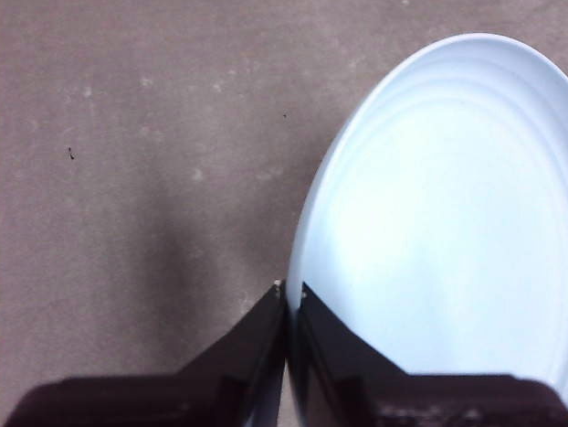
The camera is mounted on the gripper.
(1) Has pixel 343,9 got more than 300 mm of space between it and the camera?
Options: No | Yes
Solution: Yes
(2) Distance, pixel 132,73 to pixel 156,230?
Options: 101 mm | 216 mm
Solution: 216 mm
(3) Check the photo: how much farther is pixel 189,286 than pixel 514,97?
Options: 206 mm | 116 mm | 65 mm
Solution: 206 mm
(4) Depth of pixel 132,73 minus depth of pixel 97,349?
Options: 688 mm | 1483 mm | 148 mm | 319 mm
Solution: 148 mm
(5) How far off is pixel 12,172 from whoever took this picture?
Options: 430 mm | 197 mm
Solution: 430 mm
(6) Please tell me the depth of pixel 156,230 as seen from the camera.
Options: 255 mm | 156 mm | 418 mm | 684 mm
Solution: 418 mm
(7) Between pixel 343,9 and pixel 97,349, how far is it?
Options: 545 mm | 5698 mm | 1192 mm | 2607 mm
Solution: 545 mm
